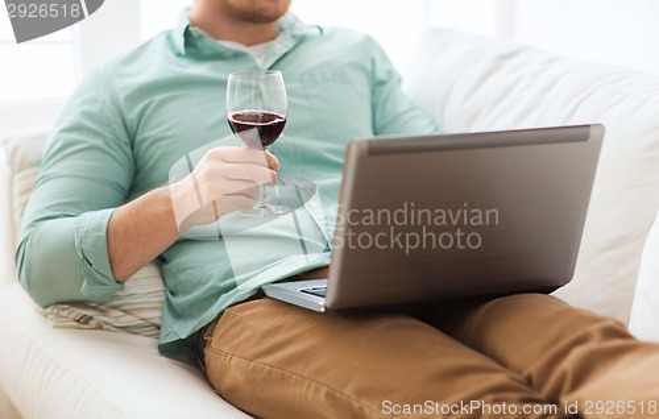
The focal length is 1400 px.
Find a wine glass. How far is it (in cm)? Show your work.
Position in the image: (257, 120)
Edges: (253, 71), (264, 216)
Span in pixels = sqrt((264 - 253)^2 + (216 - 71)^2) = 145 px
True span: about 18.8 cm
Distance = focal length * true span / span in pixels = 1400 * 18.8 / 145 = 181.5 cm
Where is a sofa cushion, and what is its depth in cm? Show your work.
Position in the image: (86, 315)
Edges: (4, 141), (152, 336)
Span in pixels = sqrt((152 - 4)^2 + (336 - 141)^2) = 245 px
True span: about 35.5 cm
Distance = focal length * true span / span in pixels = 1400 * 35.5 / 245 = 202.9 cm
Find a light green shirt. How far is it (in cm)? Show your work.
Position in the image: (171, 139)
Edges: (17, 257), (393, 71)
Span in pixels = sqrt((393 - 17)^2 + (257 - 71)^2) = 419 px
True span: about 62.6 cm
Distance = focal length * true span / span in pixels = 1400 * 62.6 / 419 = 209.2 cm
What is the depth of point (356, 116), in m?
2.264
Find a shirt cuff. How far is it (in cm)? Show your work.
Position in the image: (95, 254)
Edges: (90, 212), (100, 299)
Span in pixels = sqrt((100 - 90)^2 + (299 - 212)^2) = 88 px
True span: about 12.0 cm
Distance = focal length * true span / span in pixels = 1400 * 12.0 / 88 = 190.9 cm
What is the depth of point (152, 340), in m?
2.023
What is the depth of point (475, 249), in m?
1.715
